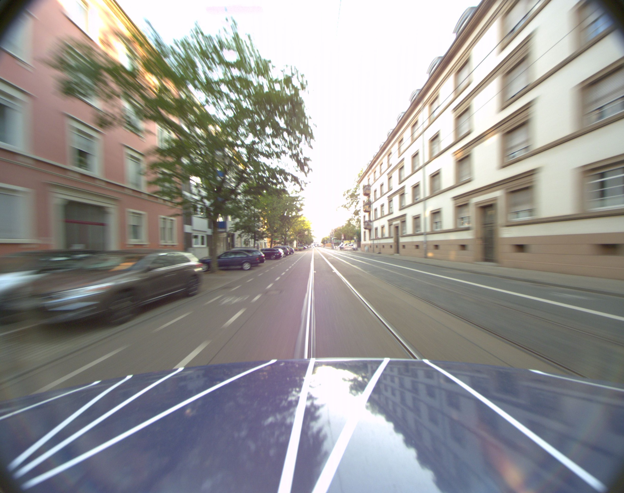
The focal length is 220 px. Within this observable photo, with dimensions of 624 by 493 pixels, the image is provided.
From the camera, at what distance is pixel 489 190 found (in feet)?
42.1

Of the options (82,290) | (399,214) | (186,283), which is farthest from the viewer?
(399,214)

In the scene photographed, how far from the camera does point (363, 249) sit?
46.3 m

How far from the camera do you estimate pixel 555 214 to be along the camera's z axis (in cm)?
937

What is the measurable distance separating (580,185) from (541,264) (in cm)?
354

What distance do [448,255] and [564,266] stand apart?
7.94m

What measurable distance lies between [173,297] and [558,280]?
14.0m

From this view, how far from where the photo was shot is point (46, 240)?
8.80m

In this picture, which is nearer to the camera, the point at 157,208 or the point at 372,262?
the point at 157,208

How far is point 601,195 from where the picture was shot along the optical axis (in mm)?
9634

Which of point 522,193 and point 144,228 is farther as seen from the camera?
point 144,228

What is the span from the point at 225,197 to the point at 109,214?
5836 mm

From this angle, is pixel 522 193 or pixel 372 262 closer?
pixel 522 193

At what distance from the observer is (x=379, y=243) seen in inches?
1385

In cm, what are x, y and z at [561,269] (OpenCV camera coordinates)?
(1045, 86, 922)

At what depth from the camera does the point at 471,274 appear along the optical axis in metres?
11.7

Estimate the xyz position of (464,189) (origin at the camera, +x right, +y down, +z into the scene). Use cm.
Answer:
(1037, -407, 1506)

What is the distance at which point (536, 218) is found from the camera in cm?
1023

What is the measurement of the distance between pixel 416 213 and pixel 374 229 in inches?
612

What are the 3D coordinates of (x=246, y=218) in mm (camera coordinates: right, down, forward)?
(-7310, -3285, 23876)

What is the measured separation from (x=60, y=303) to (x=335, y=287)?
7248 mm

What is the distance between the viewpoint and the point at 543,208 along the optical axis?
9.88 m

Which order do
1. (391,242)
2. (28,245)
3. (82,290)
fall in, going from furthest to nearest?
1. (391,242)
2. (28,245)
3. (82,290)
